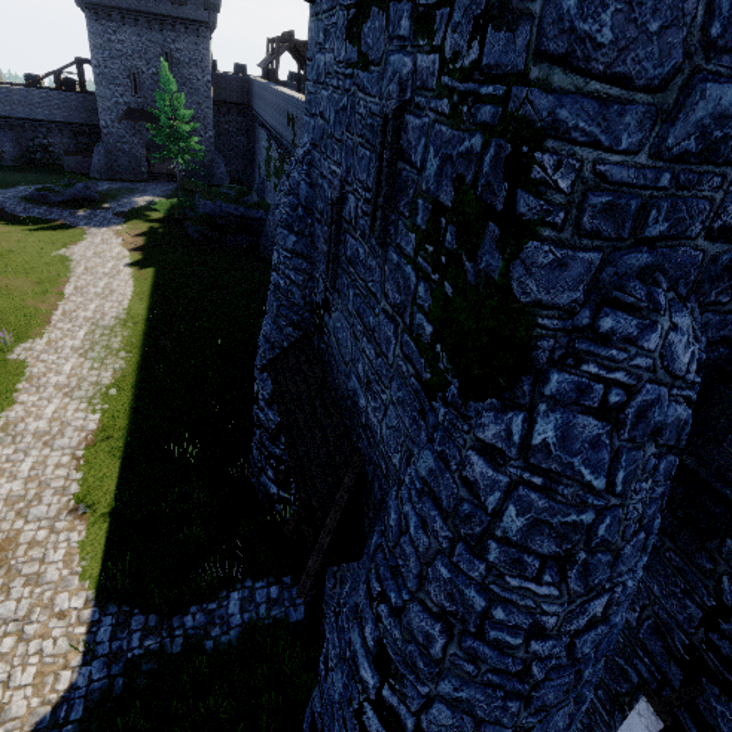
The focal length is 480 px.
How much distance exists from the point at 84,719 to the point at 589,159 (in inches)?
506

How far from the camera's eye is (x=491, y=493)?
4458 mm

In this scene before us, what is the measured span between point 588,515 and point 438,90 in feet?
14.4

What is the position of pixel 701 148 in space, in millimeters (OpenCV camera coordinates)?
(2556, -1661, 3407)

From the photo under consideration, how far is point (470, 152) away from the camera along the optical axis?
429 cm

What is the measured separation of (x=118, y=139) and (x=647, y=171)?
52639mm

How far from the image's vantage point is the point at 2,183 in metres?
39.1

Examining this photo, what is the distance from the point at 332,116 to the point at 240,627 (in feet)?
37.9

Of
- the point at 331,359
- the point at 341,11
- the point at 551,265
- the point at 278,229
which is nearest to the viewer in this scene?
the point at 551,265

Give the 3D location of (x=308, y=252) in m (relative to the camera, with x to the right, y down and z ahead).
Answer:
(-1.34, -2.74, 11.26)

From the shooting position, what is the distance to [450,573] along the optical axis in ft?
16.7

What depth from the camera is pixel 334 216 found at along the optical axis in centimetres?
866

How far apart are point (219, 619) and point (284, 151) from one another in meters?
28.7

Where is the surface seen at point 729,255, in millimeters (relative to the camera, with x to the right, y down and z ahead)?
(3306, -1010, 4121)

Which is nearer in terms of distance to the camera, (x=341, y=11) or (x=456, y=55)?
(x=456, y=55)

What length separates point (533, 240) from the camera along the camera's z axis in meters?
3.67

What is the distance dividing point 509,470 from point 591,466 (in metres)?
0.68

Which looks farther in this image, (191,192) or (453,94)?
(191,192)

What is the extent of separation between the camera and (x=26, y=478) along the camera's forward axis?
14.4 m

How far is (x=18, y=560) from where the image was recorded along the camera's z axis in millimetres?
12362

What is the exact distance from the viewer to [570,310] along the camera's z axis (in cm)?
391

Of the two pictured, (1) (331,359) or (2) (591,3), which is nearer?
(2) (591,3)

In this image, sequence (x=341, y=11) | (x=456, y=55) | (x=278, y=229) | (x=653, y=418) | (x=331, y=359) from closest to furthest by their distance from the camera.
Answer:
(x=653, y=418)
(x=456, y=55)
(x=341, y=11)
(x=331, y=359)
(x=278, y=229)
